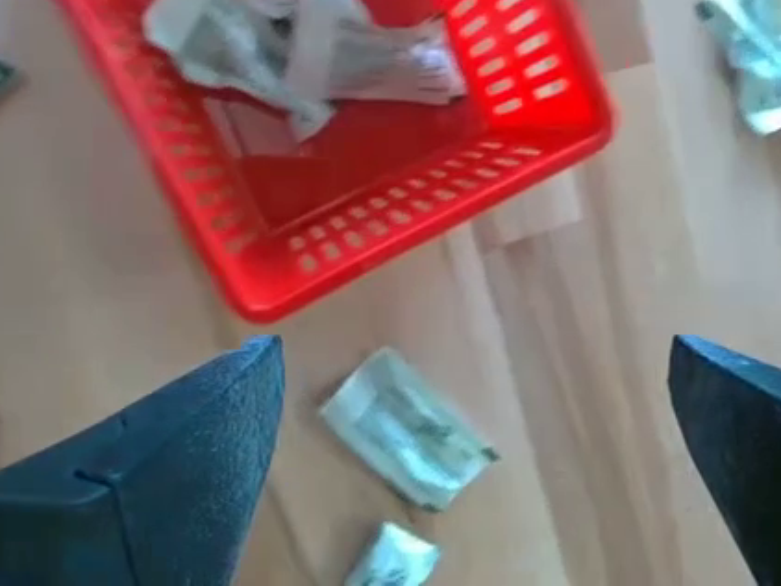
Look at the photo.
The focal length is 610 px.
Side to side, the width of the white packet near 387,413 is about 3 centimeters.
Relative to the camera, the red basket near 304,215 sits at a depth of 20 centimeters.
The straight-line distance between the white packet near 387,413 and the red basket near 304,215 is 7 centimeters.
